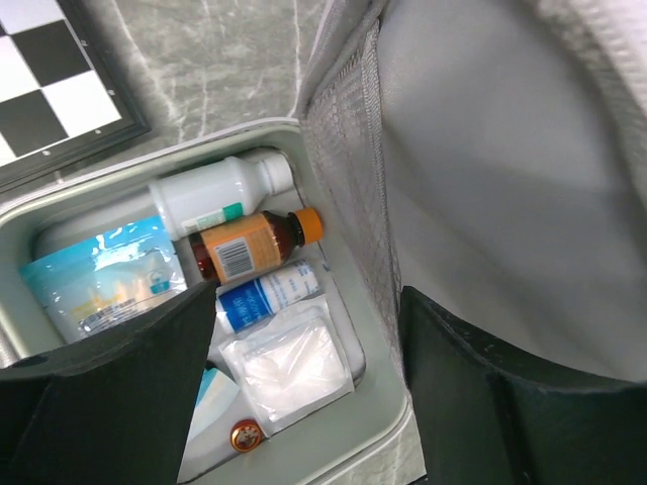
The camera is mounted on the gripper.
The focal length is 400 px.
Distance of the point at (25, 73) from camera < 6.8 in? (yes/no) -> no
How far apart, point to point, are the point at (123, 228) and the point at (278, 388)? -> ~6.9 in
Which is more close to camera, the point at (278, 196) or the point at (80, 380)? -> the point at (80, 380)
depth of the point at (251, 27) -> ~12.8 in
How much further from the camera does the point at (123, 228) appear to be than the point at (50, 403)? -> ~8.5 in
